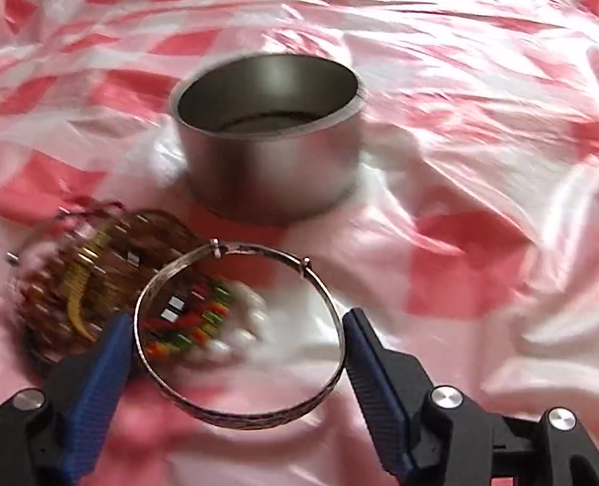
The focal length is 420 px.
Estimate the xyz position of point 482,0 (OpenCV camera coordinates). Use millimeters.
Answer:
(253, -306, 436)

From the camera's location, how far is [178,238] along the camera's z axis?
0.177 metres

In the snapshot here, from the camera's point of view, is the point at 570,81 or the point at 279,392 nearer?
the point at 279,392

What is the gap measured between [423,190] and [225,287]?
0.109 m

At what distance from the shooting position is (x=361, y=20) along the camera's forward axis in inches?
14.15

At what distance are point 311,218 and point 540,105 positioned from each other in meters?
0.187

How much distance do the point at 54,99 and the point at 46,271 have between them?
0.181 meters

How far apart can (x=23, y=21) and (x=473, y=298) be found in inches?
24.14

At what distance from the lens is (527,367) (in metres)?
0.130

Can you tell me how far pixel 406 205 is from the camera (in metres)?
0.203

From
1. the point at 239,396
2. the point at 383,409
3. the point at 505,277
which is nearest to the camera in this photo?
the point at 383,409

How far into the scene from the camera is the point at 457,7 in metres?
0.405

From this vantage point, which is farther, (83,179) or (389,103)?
(389,103)

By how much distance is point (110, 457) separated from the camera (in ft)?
0.343

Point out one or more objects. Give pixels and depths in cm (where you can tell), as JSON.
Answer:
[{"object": "silver bangle", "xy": [242, 333]}, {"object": "metal tin", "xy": [269, 148], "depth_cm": 17.0}]

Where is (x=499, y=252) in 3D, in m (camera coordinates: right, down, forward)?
(0.090, 0.005, 0.171)

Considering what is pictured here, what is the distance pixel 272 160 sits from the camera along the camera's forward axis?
0.574ft

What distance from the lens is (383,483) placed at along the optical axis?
0.102m
